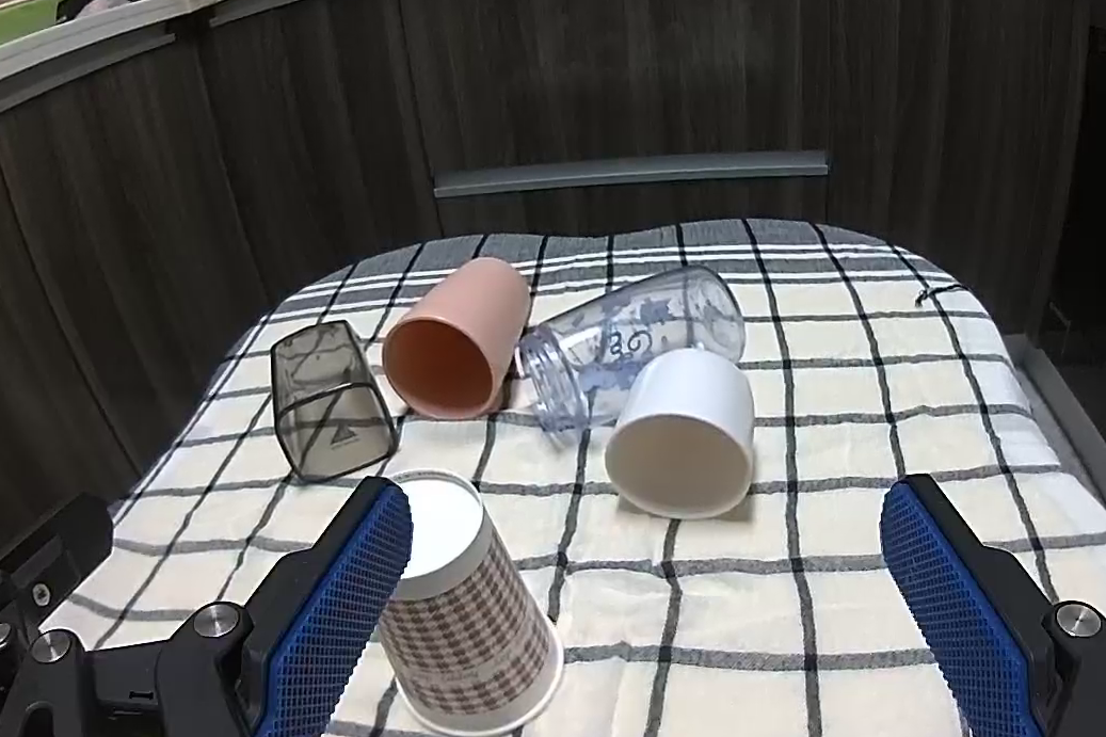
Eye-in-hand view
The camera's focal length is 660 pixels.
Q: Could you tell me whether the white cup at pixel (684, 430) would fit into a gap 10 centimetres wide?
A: yes
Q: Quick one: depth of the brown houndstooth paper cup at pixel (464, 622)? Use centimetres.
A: 19.4
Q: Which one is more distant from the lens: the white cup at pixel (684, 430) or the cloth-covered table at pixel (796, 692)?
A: white cup
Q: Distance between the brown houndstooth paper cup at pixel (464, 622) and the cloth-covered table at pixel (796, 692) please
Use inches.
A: 5.2
